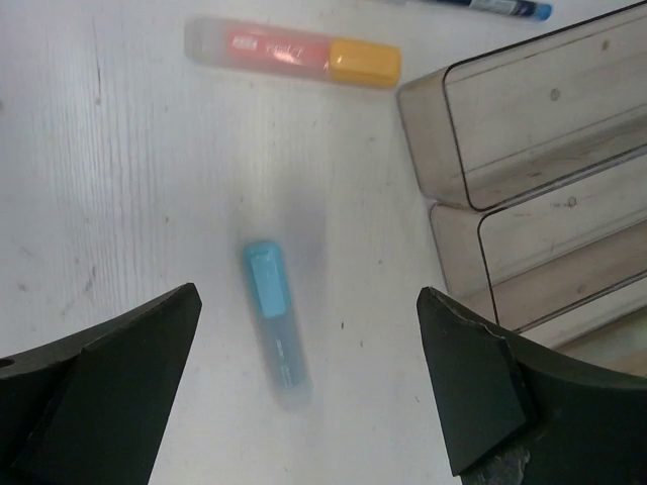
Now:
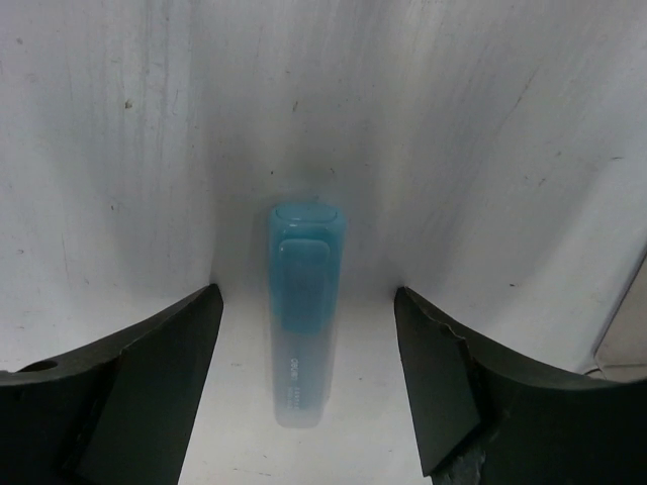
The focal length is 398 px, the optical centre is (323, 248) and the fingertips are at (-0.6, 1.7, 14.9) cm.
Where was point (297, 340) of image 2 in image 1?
[276, 322]
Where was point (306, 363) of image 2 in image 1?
[288, 341]
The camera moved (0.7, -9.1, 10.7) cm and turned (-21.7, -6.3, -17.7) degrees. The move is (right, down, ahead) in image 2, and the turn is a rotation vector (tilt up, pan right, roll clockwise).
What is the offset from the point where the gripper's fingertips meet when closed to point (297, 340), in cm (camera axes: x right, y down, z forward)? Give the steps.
In image 1: (276, 322)
Lens distortion: small
With the camera's turn undone = (276, 322) rotated by (21.7, 6.3, 17.7) degrees = (323, 161)
Parallax in y = 161 - 340 = -179 px
Pixels from centre = 161 - 248 = -87 px
Depth = (focal length * move down - pixels from centre * move ahead) / parallax = (398 * (-9.1) - (-87) * 10.7) / (-179) = (-3621.8 - (-930.9)) / (-179) = -2690.9 / (-179) = 15.0 cm
Right of the camera = (x - centre x) * depth / focal length = (297 - 323) * 15.0 / 398 = -1.0 cm
Down from the camera = (y - centre y) * depth / focal length = (340 - 248) * 15.0 / 398 = 3.5 cm
From the fingertips = (right, down, depth) - fingertips = (-1.0, 3.5, 15.0) - (-0.6, 1.7, 14.9) = (-0.4, 1.8, 0.1) cm
Between the fingers? maybe
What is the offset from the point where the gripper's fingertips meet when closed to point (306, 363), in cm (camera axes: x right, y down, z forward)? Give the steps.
In image 1: (288, 341)
Lens distortion: small
With the camera's turn undone = (288, 341) rotated by (21.7, 6.3, 17.7) degrees = (329, 182)
Parallax in y = 182 - 363 = -181 px
Pixels from centre = 182 - 248 = -66 px
Depth = (focal length * move down - pixels from centre * move ahead) / parallax = (398 * (-9.1) - (-66) * 10.7) / (-181) = (-3621.8 - (-706.2)) / (-181) = -2915.6 / (-181) = 16.1 cm
Right of the camera = (x - centre x) * depth / focal length = (306 - 323) * 16.1 / 398 = -0.7 cm
Down from the camera = (y - centre y) * depth / focal length = (363 - 248) * 16.1 / 398 = 4.7 cm
From the fingertips = (right, down, depth) - fingertips = (-0.7, 4.7, 16.1) - (-0.6, 1.7, 14.9) = (-0.1, 3.0, 1.2) cm
Between the fingers? no
